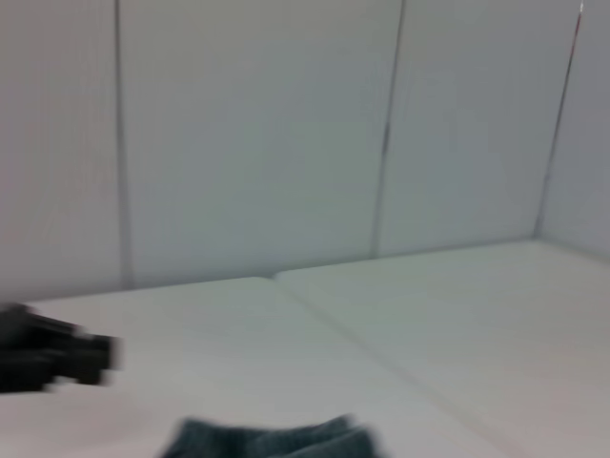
**Question:** How far away does the spot at (523, 225) sit from the point where this was shot? [mm]
**Answer:** 1079

**Question:** Would you say the spot at (161, 308) sits under 380 millimeters away from the camera?
**Answer:** No.

**Question:** how far away is the spot at (514, 424) from the camera in this shot
[mm]
**Answer:** 521

**Question:** i need the depth for the spot at (254, 175)
[mm]
**Answer:** 775

**Question:** What's nearer the camera in this picture, the spot at (357, 372) or the spot at (280, 224)?
**Answer:** spot at (357, 372)

**Question:** The spot at (145, 326): less than 800 millimeters from camera?
**Answer:** Yes.

**Question:** How far does the spot at (161, 308) sit from the spot at (514, 424)? [mm]
**Answer:** 399

